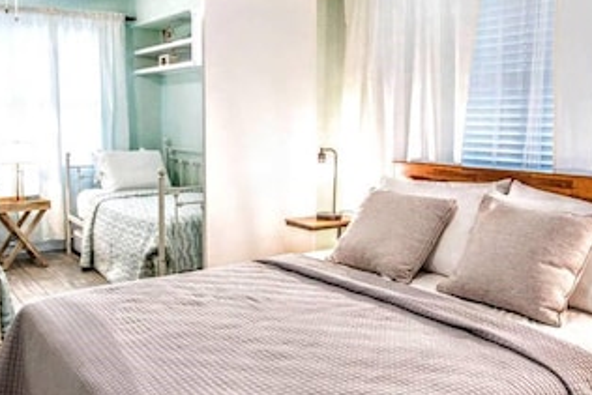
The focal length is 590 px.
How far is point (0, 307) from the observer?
11.0 ft

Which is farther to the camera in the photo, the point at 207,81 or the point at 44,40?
the point at 44,40

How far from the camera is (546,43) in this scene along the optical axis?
9.36ft

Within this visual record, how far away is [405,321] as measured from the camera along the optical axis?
209cm

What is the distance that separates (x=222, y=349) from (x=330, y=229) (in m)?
2.09

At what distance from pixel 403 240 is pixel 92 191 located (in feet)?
10.7

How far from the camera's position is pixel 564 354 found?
1824 millimetres

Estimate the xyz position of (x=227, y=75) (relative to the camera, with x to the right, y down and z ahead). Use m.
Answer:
(-0.41, -0.72, 3.44)

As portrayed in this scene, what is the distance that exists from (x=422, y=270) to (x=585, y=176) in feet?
2.57

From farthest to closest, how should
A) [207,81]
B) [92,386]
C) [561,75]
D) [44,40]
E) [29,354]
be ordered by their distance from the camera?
[44,40]
[207,81]
[561,75]
[29,354]
[92,386]

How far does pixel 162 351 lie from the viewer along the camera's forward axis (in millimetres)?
1734

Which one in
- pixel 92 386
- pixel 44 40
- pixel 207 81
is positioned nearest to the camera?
pixel 92 386

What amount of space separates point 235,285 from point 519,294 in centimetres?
104

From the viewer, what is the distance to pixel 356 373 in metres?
1.65

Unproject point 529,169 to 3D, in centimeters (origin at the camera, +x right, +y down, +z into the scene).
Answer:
(110, -14, 300)

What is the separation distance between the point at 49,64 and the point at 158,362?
167 inches

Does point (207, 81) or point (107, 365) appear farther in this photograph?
point (207, 81)

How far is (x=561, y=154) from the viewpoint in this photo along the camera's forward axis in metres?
2.80

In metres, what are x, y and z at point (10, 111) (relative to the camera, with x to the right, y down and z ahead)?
(-2.50, -0.75, 4.89)

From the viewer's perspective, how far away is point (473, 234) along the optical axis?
8.03 ft

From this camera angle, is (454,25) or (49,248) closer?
(454,25)

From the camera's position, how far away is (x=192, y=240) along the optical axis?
3.94m

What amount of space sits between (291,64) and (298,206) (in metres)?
0.91
